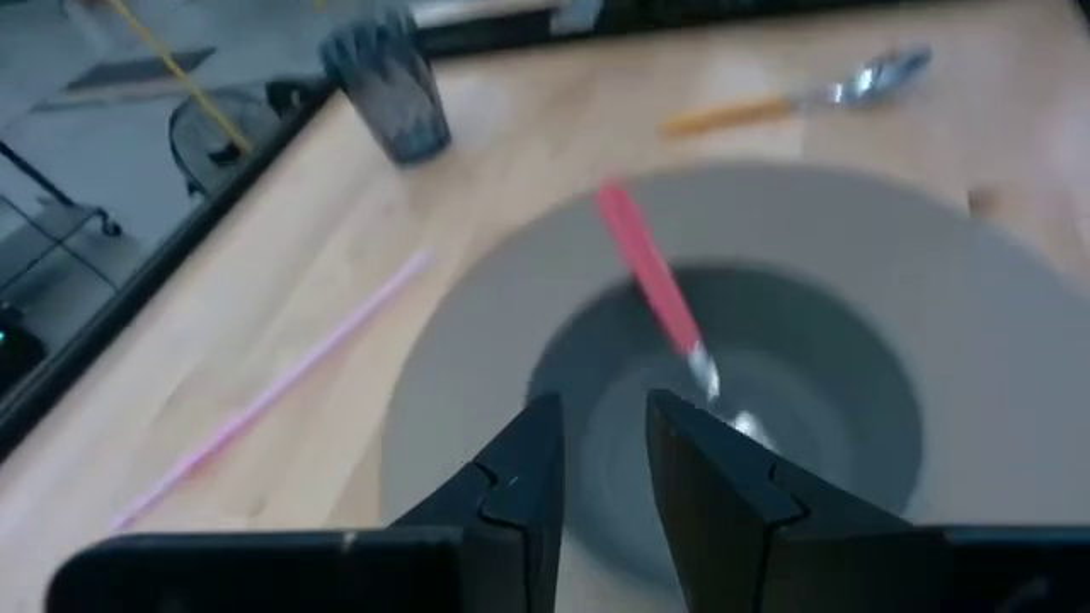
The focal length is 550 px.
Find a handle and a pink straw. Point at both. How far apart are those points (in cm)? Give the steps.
Handle: pixel (774, 108), depth: about 43.4 cm
Pink straw: pixel (232, 428), depth: about 36.8 cm
Offset across the image: about 45.8 cm
Depth offset = 43.4 - 36.8 = 6.6 cm
Straight-line distance = sqrt(offset across the image^2 + depth offset^2) = sqrt(45.8^2 + 6.6^2) = 46.3 cm
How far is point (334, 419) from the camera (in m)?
0.350
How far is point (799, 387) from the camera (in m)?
0.266
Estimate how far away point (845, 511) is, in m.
0.060
